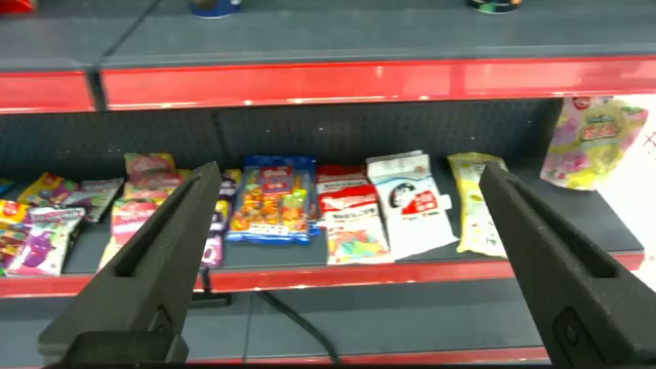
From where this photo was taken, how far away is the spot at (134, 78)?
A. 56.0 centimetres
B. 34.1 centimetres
B

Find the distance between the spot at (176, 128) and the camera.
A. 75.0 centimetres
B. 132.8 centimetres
A

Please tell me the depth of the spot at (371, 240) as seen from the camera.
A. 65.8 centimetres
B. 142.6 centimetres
A

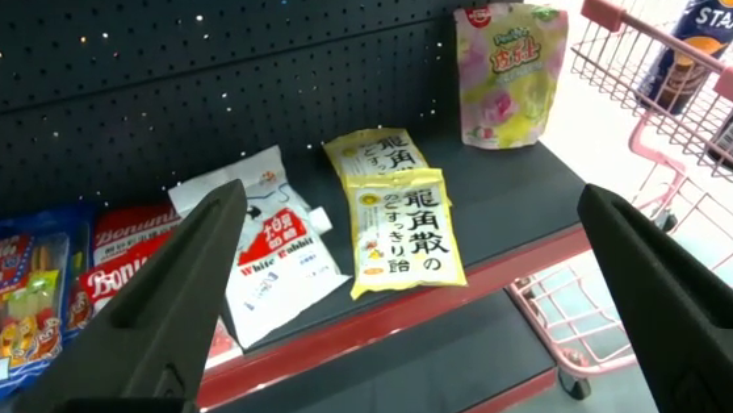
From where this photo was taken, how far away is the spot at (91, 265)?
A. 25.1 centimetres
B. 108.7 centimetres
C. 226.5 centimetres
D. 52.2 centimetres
D

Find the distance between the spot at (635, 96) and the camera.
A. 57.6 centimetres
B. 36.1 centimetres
A

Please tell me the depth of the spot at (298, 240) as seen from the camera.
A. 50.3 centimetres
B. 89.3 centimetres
A

